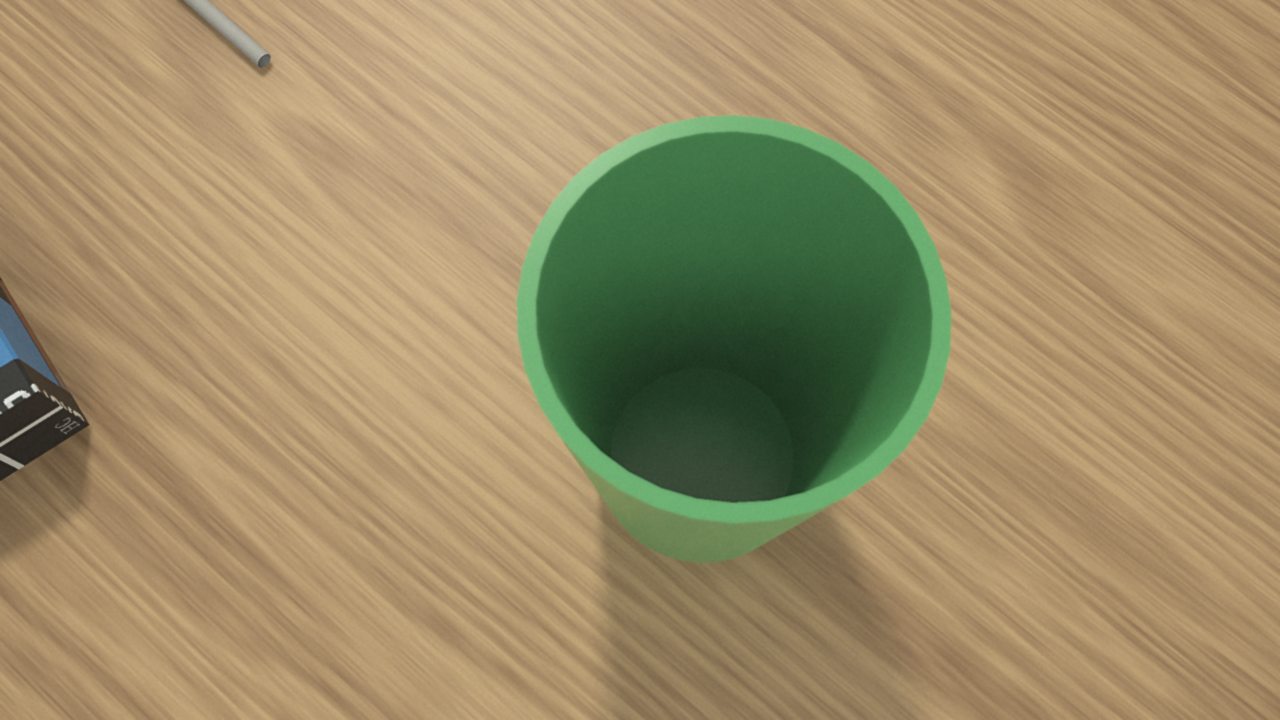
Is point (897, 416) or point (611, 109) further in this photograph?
point (611, 109)

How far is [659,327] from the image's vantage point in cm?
26.7

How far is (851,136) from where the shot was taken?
1.034ft

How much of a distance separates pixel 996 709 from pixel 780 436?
7.5 centimetres

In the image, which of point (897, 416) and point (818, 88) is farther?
point (818, 88)

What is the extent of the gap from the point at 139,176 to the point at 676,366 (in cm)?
14.2

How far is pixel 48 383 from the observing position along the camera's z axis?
277mm

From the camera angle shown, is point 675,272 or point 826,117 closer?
point 675,272

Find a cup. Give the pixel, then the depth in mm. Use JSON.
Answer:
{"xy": [731, 329], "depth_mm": 271}

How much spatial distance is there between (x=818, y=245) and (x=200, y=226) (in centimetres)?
16.1

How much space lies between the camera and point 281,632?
27.6 centimetres

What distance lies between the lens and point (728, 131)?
0.676 feet

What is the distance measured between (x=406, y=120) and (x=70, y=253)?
0.087m

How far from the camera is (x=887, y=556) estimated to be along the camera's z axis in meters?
0.282

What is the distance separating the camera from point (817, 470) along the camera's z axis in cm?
25.3

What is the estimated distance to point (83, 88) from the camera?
318 mm

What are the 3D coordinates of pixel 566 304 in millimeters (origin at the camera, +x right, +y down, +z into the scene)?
(-13, -10, 218)

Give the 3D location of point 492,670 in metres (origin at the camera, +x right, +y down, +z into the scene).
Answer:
(-0.032, 0.068, 0.273)
